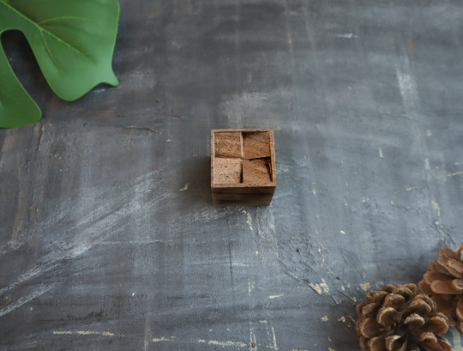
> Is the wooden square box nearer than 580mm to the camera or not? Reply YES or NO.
YES.
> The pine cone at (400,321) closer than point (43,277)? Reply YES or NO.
YES.
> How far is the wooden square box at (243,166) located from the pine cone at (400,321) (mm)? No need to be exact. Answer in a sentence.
Measured in 3D, the distance from the wooden square box at (243,166) to the pine cone at (400,321) is 145mm.
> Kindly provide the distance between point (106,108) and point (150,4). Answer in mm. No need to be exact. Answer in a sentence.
Measured in 3D, the distance from point (106,108) to point (150,4) is 102mm.
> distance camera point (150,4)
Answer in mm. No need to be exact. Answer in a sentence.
Point (150,4) is at a depth of 351mm.
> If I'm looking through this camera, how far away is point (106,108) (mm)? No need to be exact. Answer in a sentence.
Point (106,108) lies at roughly 332mm from the camera.
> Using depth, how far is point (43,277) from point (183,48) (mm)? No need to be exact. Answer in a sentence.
The distance separating point (43,277) and point (183,48) is roughly 216mm.
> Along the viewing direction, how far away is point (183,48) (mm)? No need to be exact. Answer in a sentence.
Point (183,48) has a depth from the camera of 344mm.
